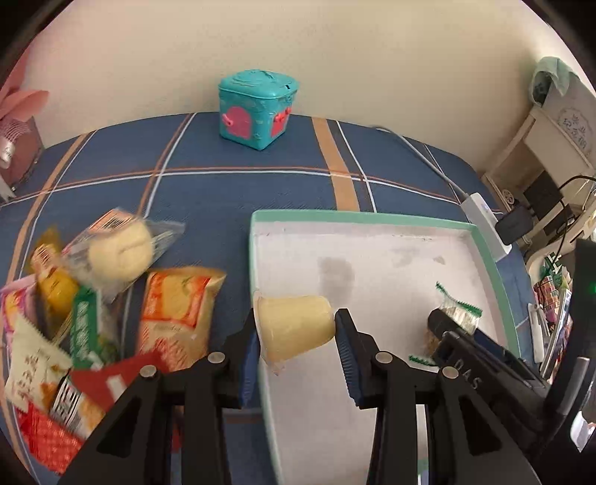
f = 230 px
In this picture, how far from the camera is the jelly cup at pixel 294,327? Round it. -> around 10 cm
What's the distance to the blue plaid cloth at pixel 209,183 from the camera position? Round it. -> around 22 cm
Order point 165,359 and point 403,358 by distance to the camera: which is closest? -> point 165,359
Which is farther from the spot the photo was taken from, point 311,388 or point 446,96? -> point 446,96
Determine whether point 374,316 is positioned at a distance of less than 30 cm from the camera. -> yes
